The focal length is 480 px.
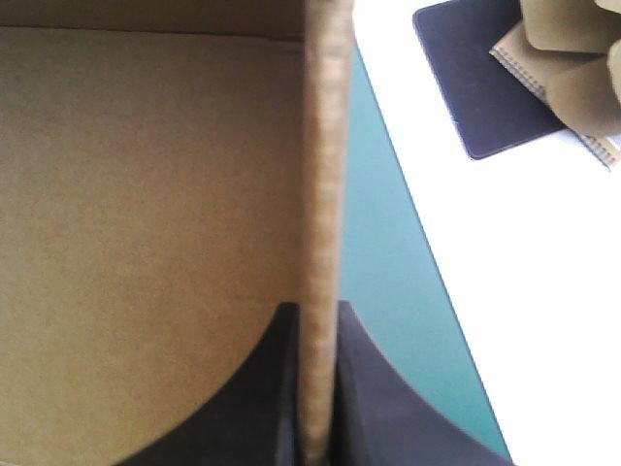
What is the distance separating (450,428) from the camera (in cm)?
6.9

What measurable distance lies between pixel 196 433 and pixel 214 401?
0.01 m

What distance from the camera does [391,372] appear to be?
0.09 meters

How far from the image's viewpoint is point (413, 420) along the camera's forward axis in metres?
0.07

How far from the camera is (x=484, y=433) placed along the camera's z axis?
1.063 ft

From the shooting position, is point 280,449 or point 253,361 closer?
point 280,449

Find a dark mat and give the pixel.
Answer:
(471, 86)

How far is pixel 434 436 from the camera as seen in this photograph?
67 mm

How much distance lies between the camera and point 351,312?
0.371 feet

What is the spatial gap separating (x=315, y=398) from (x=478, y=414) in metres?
0.29

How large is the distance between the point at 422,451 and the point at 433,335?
0.941ft

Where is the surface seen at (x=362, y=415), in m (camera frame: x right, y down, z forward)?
(0.008, 0.031, 0.072)

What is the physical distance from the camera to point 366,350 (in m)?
0.09

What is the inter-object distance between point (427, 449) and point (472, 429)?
29.9cm

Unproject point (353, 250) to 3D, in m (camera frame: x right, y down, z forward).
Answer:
(0.032, 0.029, 0.342)

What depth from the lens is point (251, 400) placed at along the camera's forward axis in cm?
7.6
